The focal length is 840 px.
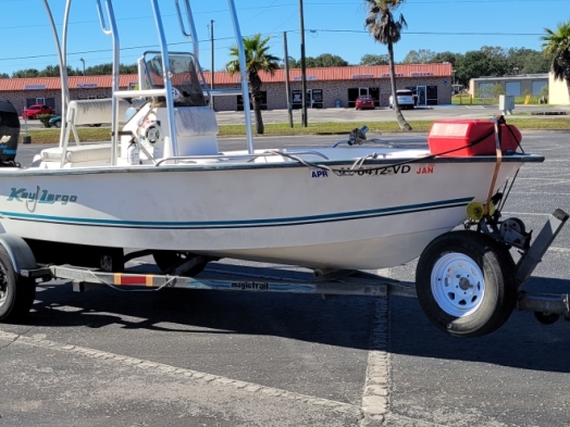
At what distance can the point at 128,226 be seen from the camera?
6.53m

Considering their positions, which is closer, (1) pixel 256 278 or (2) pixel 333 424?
(2) pixel 333 424

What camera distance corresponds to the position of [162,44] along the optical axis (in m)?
6.63

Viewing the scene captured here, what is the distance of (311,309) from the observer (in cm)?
735

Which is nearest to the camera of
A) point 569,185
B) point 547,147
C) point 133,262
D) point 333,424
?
point 333,424

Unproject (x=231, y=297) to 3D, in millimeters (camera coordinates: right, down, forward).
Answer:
(-506, 785, 7906)

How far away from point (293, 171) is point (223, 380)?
1505 millimetres

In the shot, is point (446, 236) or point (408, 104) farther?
point (408, 104)

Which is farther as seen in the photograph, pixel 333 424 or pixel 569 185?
pixel 569 185

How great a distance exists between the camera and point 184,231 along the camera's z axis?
20.8 feet

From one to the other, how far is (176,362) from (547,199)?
30.5ft

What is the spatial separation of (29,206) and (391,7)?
125ft

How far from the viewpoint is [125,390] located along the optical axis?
539 centimetres

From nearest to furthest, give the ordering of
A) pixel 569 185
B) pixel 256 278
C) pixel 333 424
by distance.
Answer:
pixel 333 424 → pixel 256 278 → pixel 569 185

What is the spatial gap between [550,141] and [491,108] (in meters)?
33.4

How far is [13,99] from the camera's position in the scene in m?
72.0

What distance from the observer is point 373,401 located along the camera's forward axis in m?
5.11

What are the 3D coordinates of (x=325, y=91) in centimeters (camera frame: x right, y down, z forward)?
(373, -1120, 7761)

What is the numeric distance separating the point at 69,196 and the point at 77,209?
0.13 meters

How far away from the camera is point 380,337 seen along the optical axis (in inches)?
255

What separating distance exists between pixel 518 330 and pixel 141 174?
308 cm

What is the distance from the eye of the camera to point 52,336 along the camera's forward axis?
22.0 ft

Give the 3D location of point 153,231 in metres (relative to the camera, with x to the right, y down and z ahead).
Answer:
(-1.01, 0.14, 6.44)
